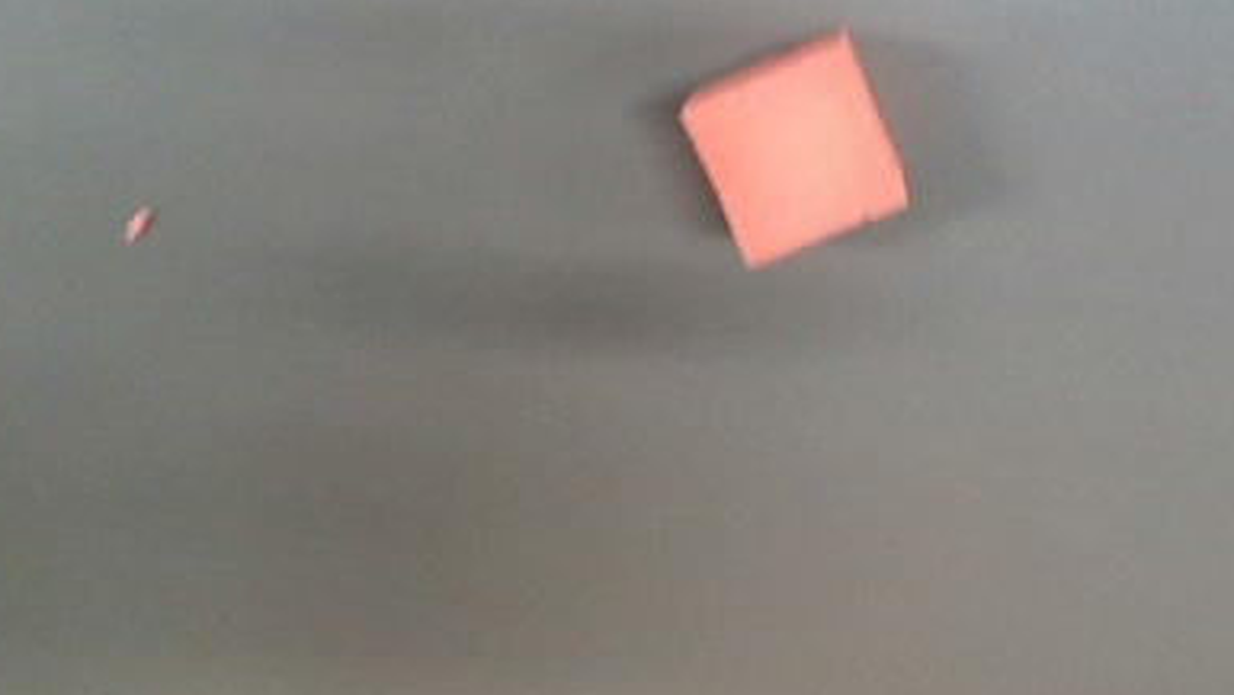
1. open gripper how much for the orange block?
62 millimeters.
2. Say how far the orange block at column 793, row 148 is from the tiny orange crumb at column 142, row 225.
273 millimeters.
3. How far into the scene is the tiny orange crumb, counting from the camera?
501 millimeters.
